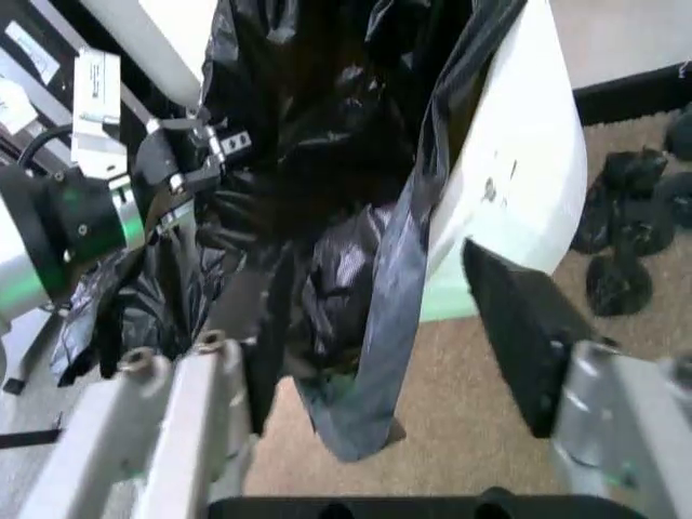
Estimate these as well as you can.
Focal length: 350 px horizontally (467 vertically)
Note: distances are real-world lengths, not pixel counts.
Let me check the distance from point (188, 308) to point (437, 471). A rough figure will do. Don't use digits.
=> Twenty-five inches.
Order point (437, 471) and point (23, 375) by distance to the camera: which is closest?
=> Point (437, 471).
What's the depth to point (132, 53)? A rough figure will do. Don't use digits.
=> Forty-two inches.
Relative to the camera, is point (257, 478) farther off than point (23, 334)? Answer yes or no.
=> No.
